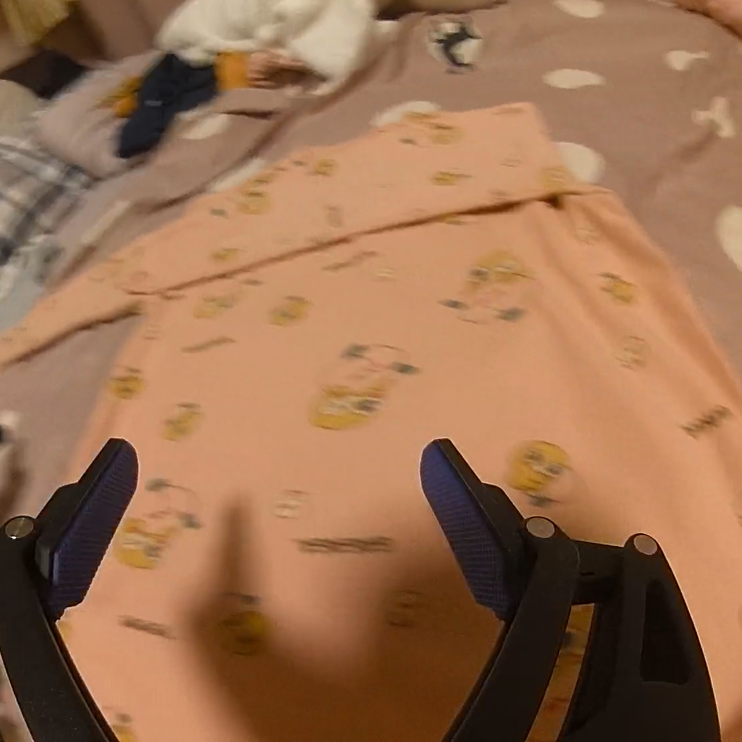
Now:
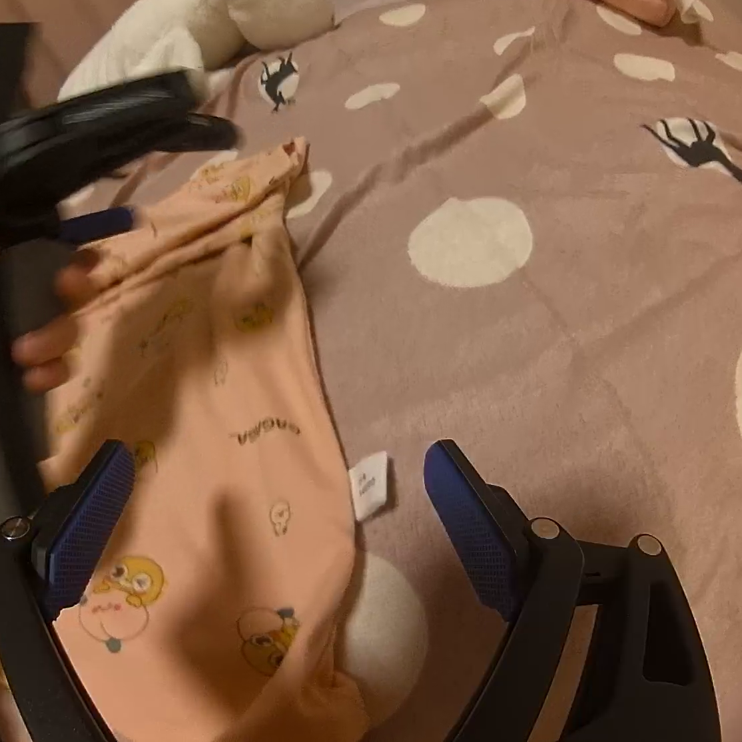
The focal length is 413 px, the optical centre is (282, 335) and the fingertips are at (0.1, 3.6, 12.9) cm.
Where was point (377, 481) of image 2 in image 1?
out of view
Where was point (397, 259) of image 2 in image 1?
[720, 254]
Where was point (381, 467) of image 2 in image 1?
out of view
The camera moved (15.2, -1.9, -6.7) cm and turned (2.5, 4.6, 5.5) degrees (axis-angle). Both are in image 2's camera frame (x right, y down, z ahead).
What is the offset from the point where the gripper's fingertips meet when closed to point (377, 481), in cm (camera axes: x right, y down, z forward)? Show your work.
Match in image 1: out of view, so can't triangulate
Depth by eye ≈ 12.3 cm
Right of the camera ≈ 3.0 cm
Down from the camera ≈ 4.6 cm
Offset = (right, down, depth) - fingertips = (3.0, 4.6, 12.3) - (0.1, 3.6, 12.9) = (2.9, 1.0, -0.6) cm
Between the fingers? maybe
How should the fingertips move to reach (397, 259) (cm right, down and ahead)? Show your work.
Match in image 1: (720, 254)
Lens distortion: too large to triangulate
Depth by eye ≈ 19.9 cm
Right of the camera ≈ 5.8 cm
Down from the camera ≈ -3.8 cm
Offset = (right, down, depth) - fingertips = (5.8, -3.8, 19.9) - (0.1, 3.6, 12.9) = (5.7, -7.4, 7.0) cm
Between the fingers? no
